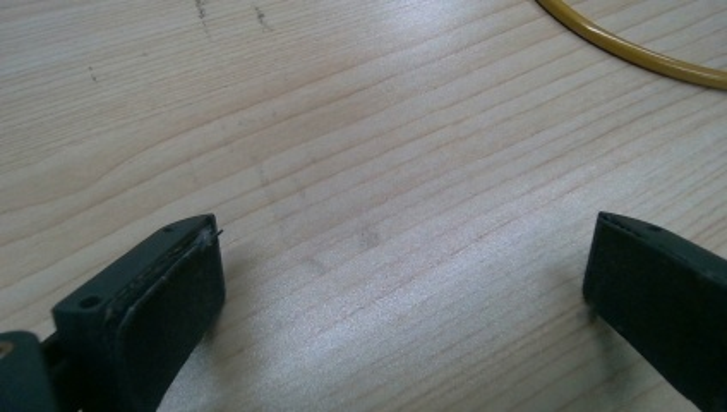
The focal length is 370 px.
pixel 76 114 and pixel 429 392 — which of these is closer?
pixel 429 392

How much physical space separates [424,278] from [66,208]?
122 millimetres

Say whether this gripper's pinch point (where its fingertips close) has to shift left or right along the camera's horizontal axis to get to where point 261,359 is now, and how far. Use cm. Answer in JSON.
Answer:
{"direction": "left", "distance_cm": 4.0}

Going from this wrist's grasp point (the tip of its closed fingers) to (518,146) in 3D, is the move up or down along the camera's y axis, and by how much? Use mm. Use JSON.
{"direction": "up", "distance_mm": 29}

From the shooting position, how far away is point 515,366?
0.359 feet

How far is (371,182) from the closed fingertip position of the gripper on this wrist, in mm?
24

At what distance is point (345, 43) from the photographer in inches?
6.26

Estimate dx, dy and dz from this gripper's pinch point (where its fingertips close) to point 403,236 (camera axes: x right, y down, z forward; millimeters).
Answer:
(4, 3, 12)

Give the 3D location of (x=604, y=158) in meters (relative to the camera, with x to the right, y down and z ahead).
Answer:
(0.089, -0.018, 0.137)

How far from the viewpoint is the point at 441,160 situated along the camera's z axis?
136 millimetres

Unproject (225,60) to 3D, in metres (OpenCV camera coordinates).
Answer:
(-0.058, -0.061, 0.155)

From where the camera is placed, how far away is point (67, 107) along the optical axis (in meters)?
0.142

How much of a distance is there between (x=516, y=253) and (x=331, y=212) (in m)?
0.063

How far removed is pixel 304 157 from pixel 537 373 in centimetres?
10.3

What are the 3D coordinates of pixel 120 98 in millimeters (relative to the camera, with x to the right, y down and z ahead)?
(-96, -43, 147)

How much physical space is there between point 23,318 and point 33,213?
3.4 centimetres

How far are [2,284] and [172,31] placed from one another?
115mm

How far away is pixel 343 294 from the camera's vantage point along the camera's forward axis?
11.7cm

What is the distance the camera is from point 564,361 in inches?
4.34

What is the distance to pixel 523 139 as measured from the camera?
138 mm

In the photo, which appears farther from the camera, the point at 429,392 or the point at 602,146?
the point at 602,146

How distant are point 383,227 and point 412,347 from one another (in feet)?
0.128

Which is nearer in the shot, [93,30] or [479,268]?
[479,268]

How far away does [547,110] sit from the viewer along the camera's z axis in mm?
147

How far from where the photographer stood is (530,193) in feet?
0.432
